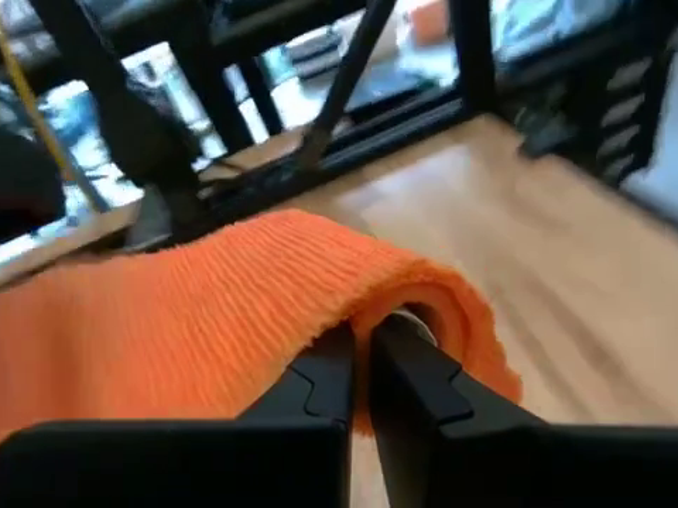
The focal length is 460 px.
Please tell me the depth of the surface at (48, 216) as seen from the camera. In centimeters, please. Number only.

11.3

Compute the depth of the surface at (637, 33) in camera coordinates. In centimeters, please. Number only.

52.8

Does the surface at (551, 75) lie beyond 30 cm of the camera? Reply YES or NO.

YES

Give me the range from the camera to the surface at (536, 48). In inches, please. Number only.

22.5

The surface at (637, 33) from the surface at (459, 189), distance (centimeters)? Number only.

28.8

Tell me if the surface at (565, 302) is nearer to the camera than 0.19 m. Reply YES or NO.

NO

